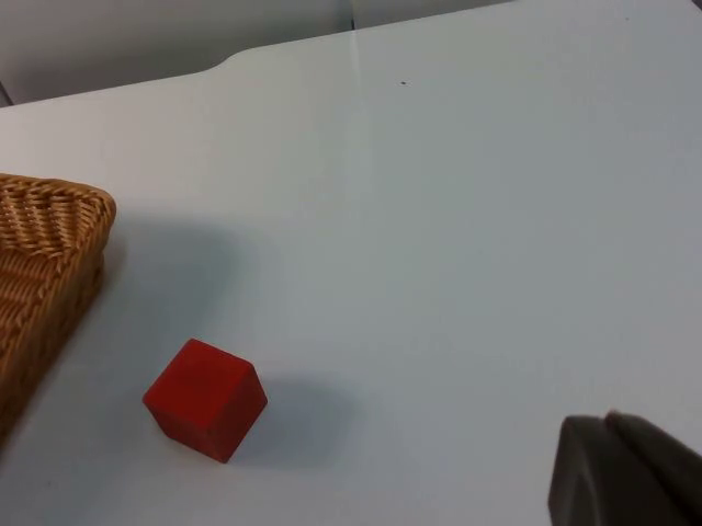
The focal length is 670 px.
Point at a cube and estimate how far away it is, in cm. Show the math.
Pixel: (206, 397)
Edges: (165, 370), (250, 427)
Span in the image = sqrt((250 - 165)**2 + (427 - 370)**2) = 102 px
Actual span ~ 6.5 cm
Distance from the camera = focal length * actual span / span in the image = 670 * 6.5 / 102 = 42.7 cm
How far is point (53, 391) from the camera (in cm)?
47.2
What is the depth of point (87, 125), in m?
0.678
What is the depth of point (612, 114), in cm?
59.0
